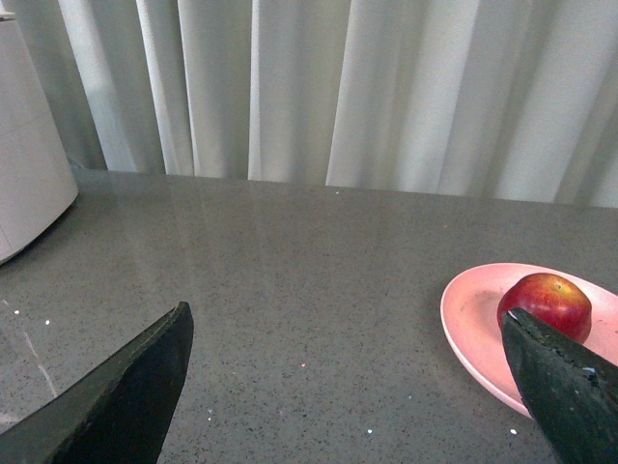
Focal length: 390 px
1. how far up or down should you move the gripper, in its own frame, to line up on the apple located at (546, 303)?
Down by 6.6 inches
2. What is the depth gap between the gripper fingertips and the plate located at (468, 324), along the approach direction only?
9.6 inches
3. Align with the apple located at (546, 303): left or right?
Right
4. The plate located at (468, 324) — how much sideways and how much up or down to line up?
Right by 6.7 inches; down by 9.0 inches
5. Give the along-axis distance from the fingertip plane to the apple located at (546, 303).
8.2 inches
